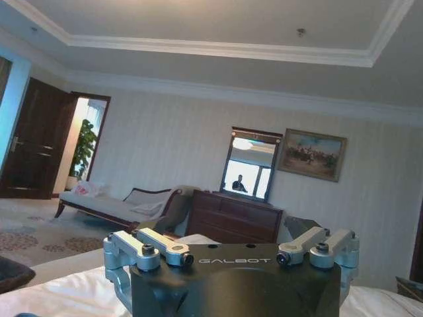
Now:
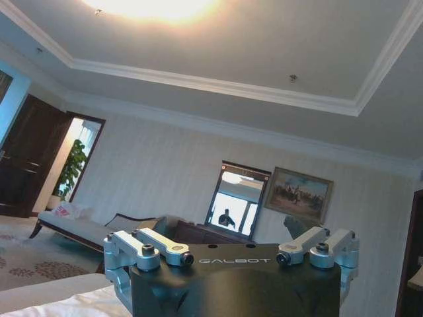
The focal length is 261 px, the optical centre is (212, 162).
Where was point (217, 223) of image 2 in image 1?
[231, 189]
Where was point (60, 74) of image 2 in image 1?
[58, 53]
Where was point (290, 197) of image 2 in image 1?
[303, 157]
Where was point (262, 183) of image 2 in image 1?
[273, 146]
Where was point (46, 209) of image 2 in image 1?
[65, 189]
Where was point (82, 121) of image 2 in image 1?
[87, 100]
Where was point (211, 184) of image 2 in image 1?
[222, 152]
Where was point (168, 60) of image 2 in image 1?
[168, 26]
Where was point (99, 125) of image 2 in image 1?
[104, 102]
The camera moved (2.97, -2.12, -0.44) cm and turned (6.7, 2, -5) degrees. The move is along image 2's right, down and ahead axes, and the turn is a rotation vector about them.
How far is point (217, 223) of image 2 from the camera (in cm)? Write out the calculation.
In image 1: (231, 189)
Lens distortion: small
Corrected for the turn = (231, 189) rotated by (-6.7, -2, 5) degrees = (218, 221)
Shift in y = 221 - 223 = -2 px, too small to triangulate
Depth ~ 367.5 cm
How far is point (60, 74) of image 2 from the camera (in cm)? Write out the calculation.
In image 1: (58, 53)
Lens distortion: small
Corrected for the turn = (58, 53) rotated by (-6.7, -2, 5) degrees = (61, 73)
Shift in x = 61 - 60 = 1 px, too small to triangulate
Depth ~ 425.2 cm
